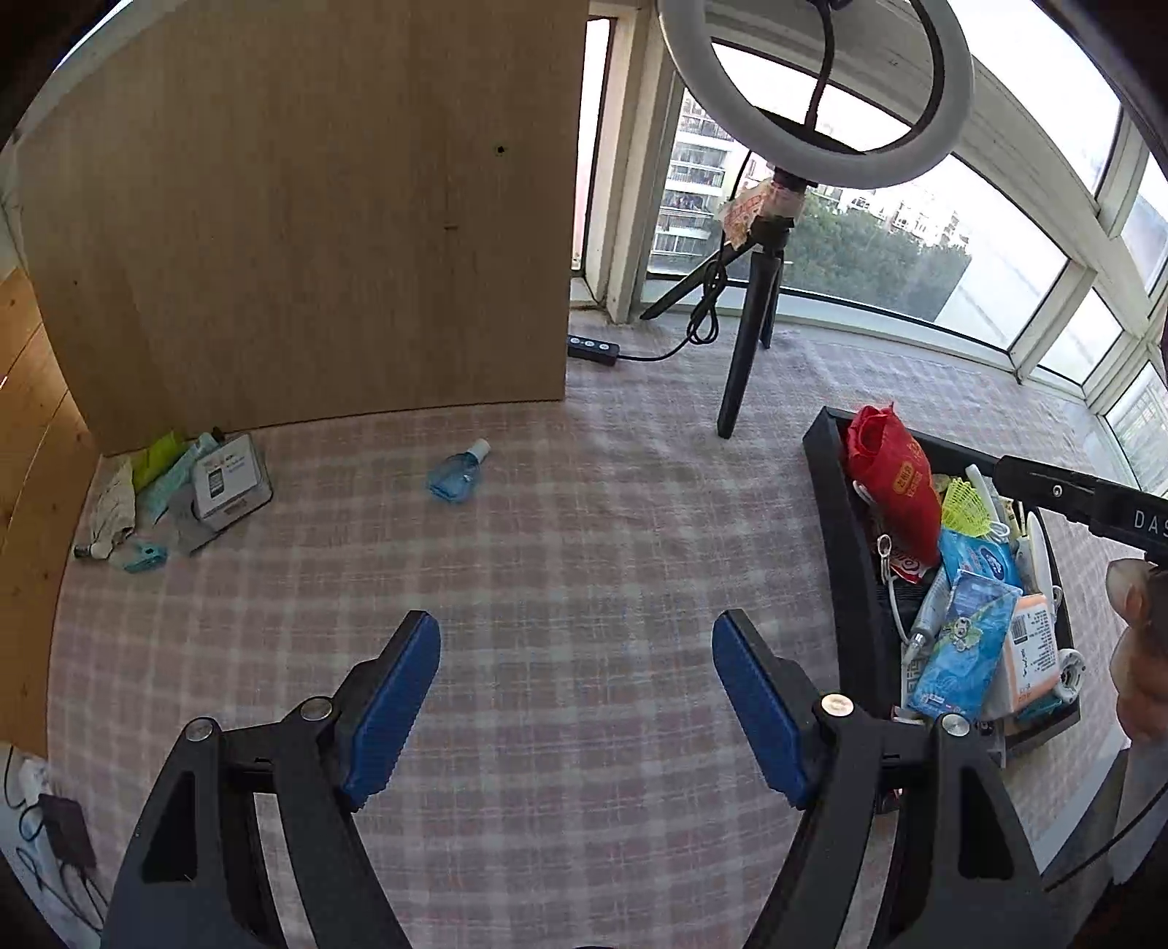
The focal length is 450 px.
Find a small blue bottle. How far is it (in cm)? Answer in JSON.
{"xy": [455, 474], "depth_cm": 30.8}
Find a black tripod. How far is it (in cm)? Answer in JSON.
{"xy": [751, 329], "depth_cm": 30.4}
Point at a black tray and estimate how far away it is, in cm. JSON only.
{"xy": [839, 510], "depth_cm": 28.7}
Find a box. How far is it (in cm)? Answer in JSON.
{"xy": [229, 478], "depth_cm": 27.4}
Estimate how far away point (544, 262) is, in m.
0.273
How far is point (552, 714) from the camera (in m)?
0.248
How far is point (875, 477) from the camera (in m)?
0.257
